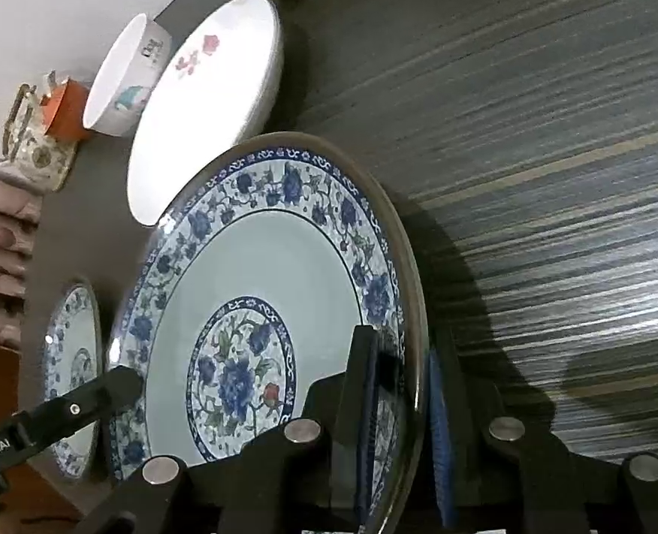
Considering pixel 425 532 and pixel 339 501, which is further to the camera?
pixel 425 532

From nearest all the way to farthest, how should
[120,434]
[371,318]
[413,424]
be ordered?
[413,424]
[371,318]
[120,434]

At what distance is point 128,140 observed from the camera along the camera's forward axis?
434mm

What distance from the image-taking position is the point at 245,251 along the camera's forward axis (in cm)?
19.6

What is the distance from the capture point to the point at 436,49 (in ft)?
0.62

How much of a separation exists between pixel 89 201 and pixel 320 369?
43.3 centimetres

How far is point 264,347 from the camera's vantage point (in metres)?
0.18

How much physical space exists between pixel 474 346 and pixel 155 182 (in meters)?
0.25

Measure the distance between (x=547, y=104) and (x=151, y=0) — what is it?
53.7cm

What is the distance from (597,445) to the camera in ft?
0.39

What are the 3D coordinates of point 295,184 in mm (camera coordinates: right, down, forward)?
(-13, -31, 172)

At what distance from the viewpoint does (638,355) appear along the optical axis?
0.11m

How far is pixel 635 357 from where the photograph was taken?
115mm

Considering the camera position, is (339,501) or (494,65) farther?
(494,65)

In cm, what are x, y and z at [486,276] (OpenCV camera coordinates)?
(5.4, 0.4, 15.5)

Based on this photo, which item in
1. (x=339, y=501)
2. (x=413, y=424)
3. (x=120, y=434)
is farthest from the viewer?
(x=120, y=434)

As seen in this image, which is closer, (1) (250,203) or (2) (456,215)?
(2) (456,215)

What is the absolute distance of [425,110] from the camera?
0.19 metres

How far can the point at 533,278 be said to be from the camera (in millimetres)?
143

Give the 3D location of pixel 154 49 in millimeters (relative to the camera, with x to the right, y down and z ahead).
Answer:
(-145, -167, 323)

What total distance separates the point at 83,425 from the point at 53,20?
1.911 feet

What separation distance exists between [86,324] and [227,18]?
0.28 m
